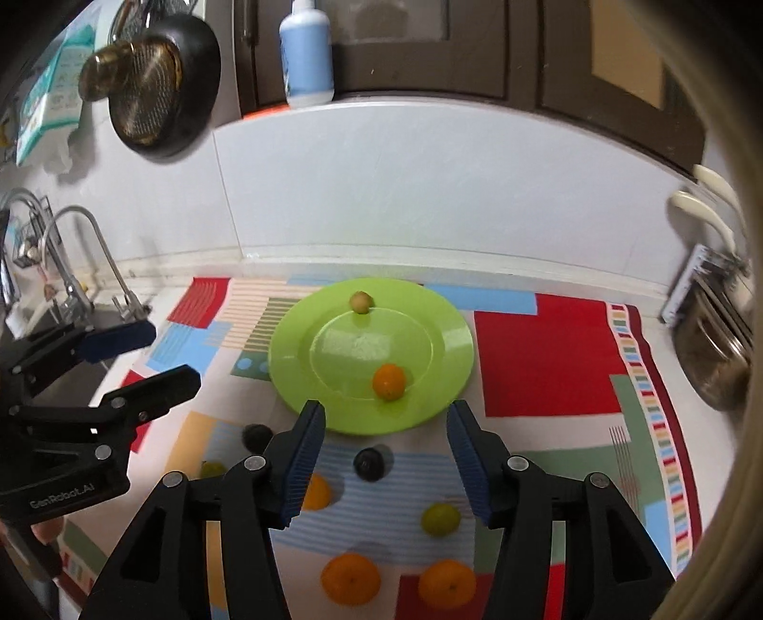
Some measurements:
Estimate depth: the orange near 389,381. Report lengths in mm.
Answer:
256 mm
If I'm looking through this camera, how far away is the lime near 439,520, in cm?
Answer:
17.4 cm
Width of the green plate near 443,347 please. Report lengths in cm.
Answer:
21.4 cm
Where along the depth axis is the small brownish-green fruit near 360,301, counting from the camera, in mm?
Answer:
350 mm
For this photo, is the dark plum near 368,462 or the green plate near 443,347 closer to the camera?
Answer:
the dark plum
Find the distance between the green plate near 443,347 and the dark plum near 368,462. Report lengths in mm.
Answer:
147 mm
